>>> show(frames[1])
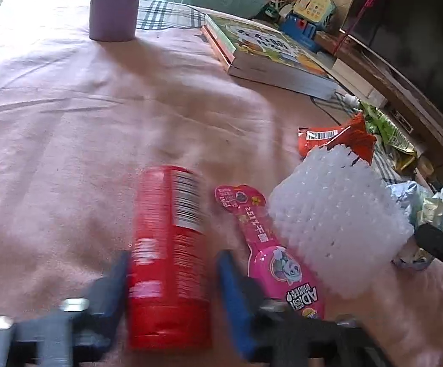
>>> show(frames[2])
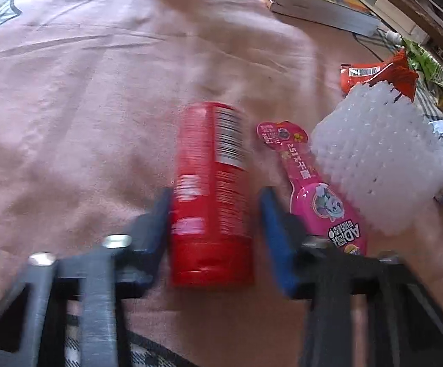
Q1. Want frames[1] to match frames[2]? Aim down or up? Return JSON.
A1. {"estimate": "down"}

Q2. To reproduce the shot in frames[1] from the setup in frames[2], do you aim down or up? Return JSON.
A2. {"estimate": "up"}

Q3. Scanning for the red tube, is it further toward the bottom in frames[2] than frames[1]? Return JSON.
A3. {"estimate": "no"}

